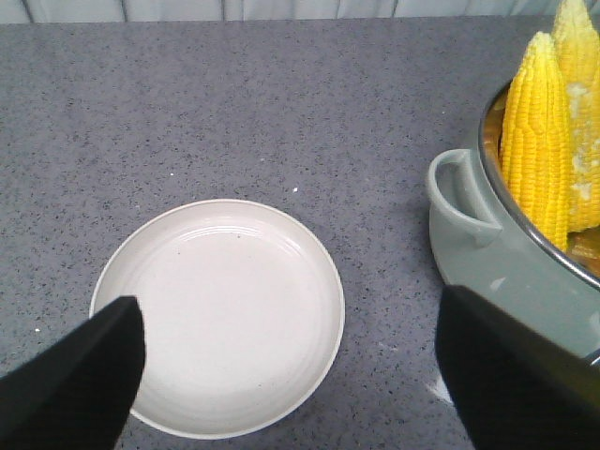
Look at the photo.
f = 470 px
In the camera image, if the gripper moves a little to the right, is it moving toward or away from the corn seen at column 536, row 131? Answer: Toward
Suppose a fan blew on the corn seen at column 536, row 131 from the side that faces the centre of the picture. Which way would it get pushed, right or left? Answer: Right
